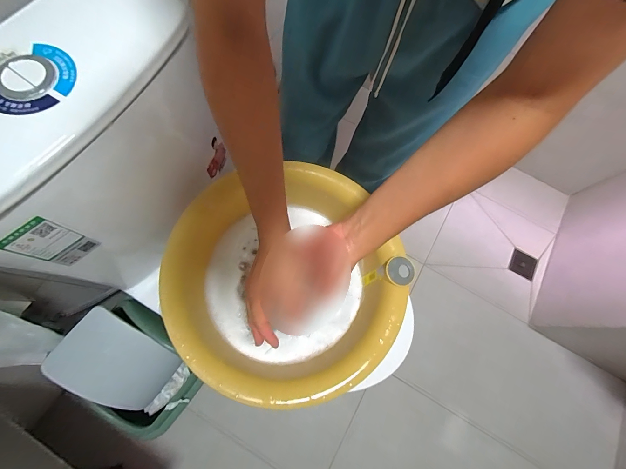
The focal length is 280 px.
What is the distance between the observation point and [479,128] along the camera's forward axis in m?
0.258

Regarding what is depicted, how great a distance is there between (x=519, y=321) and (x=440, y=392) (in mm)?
410

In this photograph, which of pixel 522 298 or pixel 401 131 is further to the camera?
pixel 522 298

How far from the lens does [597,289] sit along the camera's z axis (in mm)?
838

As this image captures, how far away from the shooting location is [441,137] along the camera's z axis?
291 mm

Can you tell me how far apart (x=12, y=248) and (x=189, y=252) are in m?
0.188

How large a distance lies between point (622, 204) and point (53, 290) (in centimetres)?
157.9

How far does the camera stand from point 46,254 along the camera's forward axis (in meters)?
0.338

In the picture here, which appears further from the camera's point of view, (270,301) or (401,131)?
(401,131)

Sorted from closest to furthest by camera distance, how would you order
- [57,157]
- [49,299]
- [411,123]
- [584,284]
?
[57,157], [411,123], [49,299], [584,284]

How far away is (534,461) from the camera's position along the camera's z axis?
3.022 ft

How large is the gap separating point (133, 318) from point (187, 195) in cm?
32.0

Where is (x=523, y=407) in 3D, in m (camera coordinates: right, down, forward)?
(0.739, 0.609, 0.970)

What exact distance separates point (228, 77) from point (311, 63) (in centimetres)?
24.7

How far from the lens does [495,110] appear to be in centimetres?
25.0

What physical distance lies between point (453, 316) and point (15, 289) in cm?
128.6

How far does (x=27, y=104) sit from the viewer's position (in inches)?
11.04

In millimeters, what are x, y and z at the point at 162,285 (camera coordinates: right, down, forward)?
(-216, 74, 395)

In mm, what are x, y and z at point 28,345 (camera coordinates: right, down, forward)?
(-520, 202, 505)

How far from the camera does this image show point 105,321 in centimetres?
54.7

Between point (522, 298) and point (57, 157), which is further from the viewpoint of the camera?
point (522, 298)

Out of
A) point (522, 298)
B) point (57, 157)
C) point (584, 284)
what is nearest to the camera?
point (57, 157)

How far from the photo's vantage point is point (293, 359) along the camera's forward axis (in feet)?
1.533
